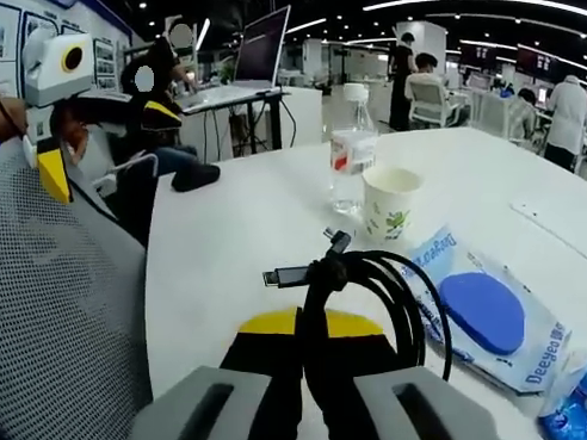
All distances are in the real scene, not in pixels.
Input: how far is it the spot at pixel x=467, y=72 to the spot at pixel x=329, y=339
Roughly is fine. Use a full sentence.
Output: The distance separating the spot at pixel x=467, y=72 and the spot at pixel x=329, y=339 is roughly 160 inches.
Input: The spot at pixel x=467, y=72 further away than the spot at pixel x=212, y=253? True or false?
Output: True.
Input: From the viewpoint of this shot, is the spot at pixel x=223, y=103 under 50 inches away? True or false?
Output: True.
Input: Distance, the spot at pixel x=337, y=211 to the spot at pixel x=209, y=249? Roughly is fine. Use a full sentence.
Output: The straight-line distance between the spot at pixel x=337, y=211 and the spot at pixel x=209, y=249 is 7 inches.
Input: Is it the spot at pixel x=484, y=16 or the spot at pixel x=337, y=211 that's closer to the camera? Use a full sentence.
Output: The nearer to the camera, of the spot at pixel x=484, y=16 and the spot at pixel x=337, y=211, is the spot at pixel x=337, y=211.
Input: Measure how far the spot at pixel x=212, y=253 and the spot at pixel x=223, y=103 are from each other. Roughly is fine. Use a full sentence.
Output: The distance from the spot at pixel x=212, y=253 to the spot at pixel x=223, y=103 is 17 inches.
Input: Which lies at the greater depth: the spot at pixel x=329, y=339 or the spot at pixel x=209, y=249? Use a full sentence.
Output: Comparing the spot at pixel x=209, y=249 and the spot at pixel x=329, y=339, the more distant object is the spot at pixel x=209, y=249.
